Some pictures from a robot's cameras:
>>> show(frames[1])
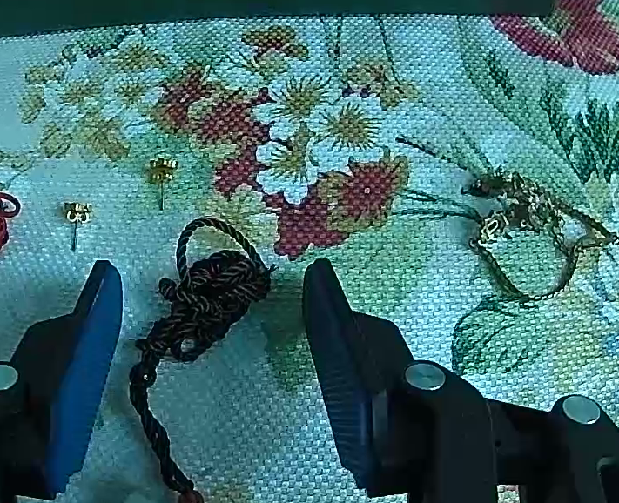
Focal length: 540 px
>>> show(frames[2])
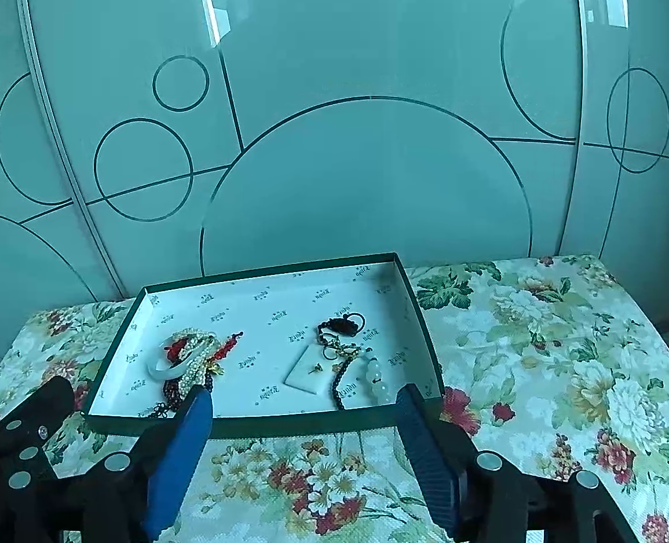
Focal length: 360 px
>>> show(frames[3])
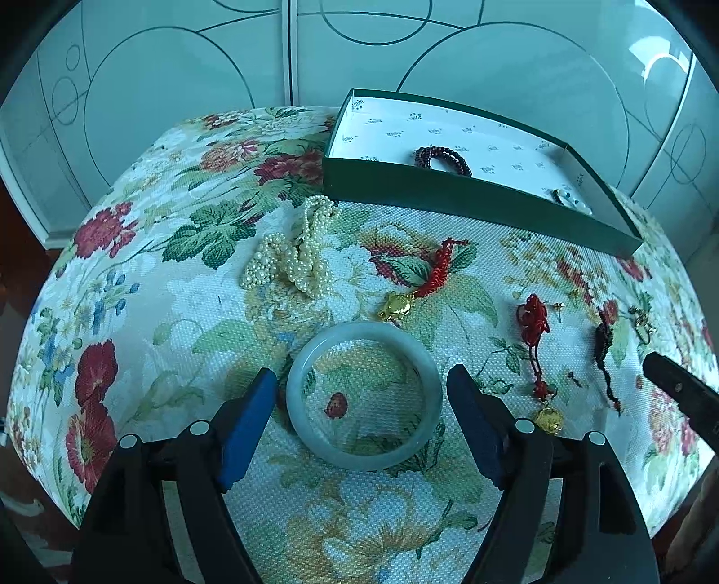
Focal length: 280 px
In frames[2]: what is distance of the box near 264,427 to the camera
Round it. approx. 26 centimeters
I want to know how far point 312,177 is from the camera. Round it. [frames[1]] approx. 15 centimeters
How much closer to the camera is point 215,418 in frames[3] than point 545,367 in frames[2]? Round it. 22 centimeters
